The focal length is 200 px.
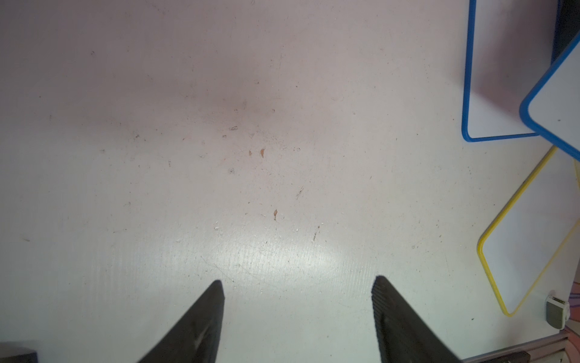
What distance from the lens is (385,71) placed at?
24.3 cm

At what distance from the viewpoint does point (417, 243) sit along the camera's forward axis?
297 mm

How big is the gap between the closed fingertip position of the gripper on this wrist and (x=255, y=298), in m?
0.155

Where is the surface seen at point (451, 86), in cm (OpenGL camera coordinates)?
(22.3, 12.0, -28.1)

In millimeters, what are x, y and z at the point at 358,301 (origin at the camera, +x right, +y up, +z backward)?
(91, -156, -274)

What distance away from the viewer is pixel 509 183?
1.162 feet

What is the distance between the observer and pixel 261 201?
0.700ft

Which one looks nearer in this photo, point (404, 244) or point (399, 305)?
point (399, 305)

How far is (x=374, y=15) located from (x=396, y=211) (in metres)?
0.226

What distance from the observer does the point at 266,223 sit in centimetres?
21.8

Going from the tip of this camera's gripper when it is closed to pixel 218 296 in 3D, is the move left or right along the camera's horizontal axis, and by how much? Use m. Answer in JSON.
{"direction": "left", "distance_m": 0.033}

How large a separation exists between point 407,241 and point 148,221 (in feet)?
1.042

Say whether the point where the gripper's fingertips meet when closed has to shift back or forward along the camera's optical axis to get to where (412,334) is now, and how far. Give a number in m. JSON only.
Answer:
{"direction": "back", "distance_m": 0.030}

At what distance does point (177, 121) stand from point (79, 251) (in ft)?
0.427

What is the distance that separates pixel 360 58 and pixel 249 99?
136 millimetres

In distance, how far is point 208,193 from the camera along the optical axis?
195mm

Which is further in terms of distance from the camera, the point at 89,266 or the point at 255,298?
the point at 255,298

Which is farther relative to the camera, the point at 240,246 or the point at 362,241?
the point at 362,241

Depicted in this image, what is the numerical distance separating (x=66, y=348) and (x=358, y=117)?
34.9cm

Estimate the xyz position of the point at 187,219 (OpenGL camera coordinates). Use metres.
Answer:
(-0.099, -0.036, -0.193)

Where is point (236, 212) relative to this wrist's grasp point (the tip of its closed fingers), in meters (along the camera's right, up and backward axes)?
(-0.056, 0.018, -0.111)

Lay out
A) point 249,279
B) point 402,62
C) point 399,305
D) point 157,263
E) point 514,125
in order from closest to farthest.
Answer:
point 399,305, point 157,263, point 249,279, point 402,62, point 514,125

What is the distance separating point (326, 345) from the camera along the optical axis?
10.45 inches

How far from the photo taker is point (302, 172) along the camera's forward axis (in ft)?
0.737

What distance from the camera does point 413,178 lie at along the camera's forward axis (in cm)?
27.9

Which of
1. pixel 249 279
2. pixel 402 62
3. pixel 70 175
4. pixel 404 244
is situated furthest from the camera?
pixel 404 244

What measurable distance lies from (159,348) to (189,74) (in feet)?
0.606
